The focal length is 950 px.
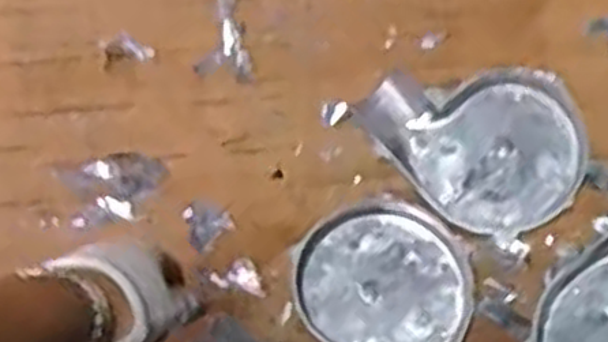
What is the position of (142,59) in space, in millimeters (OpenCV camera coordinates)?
(-146, -102, 913)

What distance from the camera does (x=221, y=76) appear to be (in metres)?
0.896

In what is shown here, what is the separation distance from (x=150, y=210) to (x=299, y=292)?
0.156 meters

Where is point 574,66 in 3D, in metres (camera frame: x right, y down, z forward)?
(0.254, -0.100, 0.869)

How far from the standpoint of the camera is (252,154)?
0.874 metres

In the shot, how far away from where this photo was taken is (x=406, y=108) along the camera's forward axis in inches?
33.99

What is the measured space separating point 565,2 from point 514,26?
0.054m

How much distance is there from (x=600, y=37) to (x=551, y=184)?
6.15 inches

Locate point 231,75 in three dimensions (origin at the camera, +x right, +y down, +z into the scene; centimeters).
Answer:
(-6.5, -8.7, 89.7)

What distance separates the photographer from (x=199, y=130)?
881 mm

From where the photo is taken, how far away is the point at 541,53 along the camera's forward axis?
877mm

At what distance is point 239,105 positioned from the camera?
0.889 meters

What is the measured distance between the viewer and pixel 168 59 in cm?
90.7

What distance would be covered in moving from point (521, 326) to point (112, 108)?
42.2cm

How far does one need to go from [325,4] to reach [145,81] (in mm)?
181

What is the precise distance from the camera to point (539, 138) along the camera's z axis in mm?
834

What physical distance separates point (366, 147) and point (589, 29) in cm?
24.1

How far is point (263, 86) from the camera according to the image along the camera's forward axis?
2.936 ft
